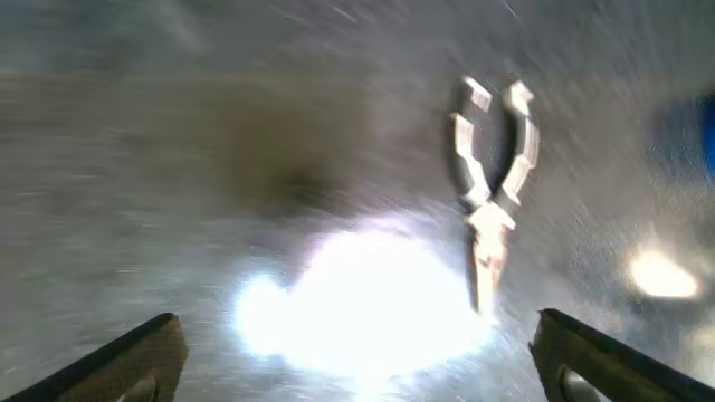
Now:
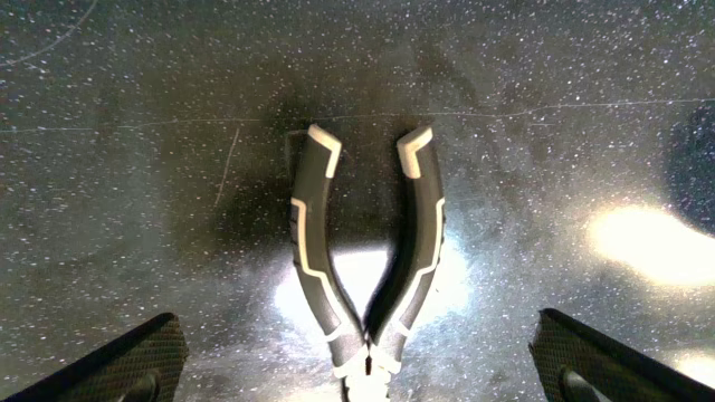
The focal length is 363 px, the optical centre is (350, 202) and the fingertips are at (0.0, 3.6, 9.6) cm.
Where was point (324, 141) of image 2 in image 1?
[470, 82]
